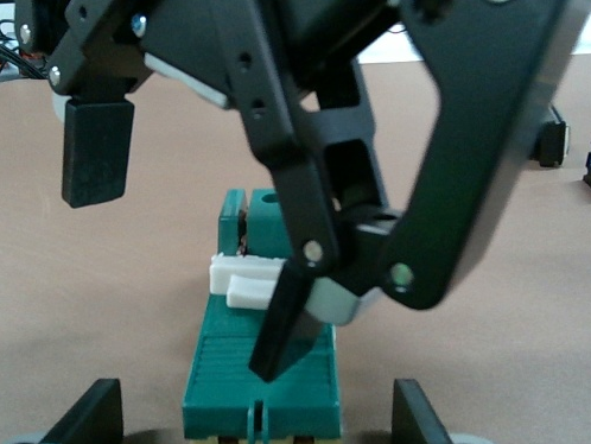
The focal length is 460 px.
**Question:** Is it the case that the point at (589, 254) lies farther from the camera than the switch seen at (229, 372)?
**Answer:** yes

